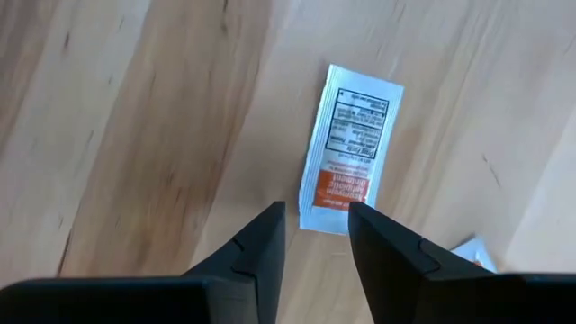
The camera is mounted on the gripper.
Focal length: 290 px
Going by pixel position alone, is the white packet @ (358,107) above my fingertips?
yes
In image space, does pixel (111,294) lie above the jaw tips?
no
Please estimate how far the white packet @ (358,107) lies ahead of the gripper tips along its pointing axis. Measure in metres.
0.023 m
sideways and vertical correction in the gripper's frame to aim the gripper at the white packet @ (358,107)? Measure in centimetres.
1.6 cm right, 3.5 cm up
